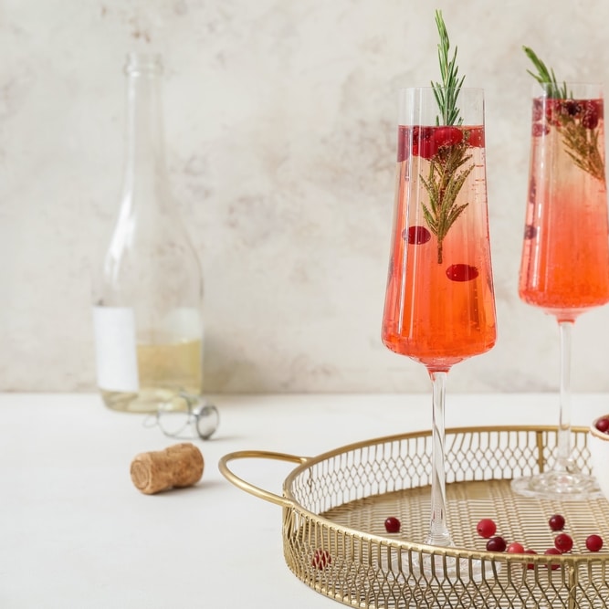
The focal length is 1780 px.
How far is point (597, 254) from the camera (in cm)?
113.2
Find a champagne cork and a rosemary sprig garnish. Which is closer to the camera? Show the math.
Champagne cork: at (167, 468), depth ≈ 112.9 cm
Rosemary sprig garnish: at (449, 152), depth ≈ 95.2 cm
Comparison: 95.2 < 112.9
Answer: rosemary sprig garnish
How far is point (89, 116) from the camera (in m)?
1.421
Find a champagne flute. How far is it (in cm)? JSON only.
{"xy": [440, 254], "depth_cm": 95.7}
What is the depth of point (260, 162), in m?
1.424
